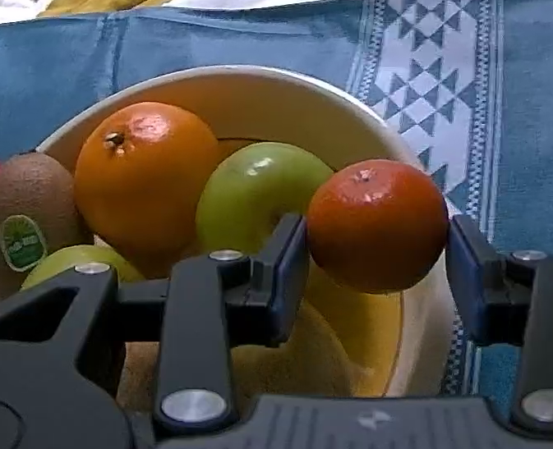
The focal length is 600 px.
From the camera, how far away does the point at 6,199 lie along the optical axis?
0.231m

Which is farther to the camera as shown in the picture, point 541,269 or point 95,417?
point 541,269

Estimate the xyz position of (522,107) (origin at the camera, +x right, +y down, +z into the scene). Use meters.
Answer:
(0.100, -0.046, 0.232)

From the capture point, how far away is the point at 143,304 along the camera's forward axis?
0.096 m

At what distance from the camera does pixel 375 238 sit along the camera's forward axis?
131mm

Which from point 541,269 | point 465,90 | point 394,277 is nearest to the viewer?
point 541,269

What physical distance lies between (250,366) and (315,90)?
0.122 metres

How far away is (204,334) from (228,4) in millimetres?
593

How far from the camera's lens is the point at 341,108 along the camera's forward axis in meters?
0.223

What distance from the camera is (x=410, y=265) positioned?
133 mm

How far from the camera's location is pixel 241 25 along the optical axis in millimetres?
319

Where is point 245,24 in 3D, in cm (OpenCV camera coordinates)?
(-1.8, -10.7, 31.9)

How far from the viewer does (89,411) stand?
62 mm

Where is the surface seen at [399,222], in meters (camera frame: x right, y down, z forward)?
(0.026, 0.000, 0.130)

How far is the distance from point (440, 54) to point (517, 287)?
0.619 feet

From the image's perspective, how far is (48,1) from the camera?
30.57 inches

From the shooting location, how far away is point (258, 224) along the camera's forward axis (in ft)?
0.626

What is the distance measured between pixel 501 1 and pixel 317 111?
11.1 cm

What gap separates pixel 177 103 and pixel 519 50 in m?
0.152

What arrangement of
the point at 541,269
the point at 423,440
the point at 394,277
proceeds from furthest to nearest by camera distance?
the point at 394,277 → the point at 541,269 → the point at 423,440

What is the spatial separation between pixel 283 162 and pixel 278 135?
2.19 inches

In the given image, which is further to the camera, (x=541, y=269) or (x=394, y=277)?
(x=394, y=277)

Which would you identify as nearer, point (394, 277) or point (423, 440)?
point (423, 440)
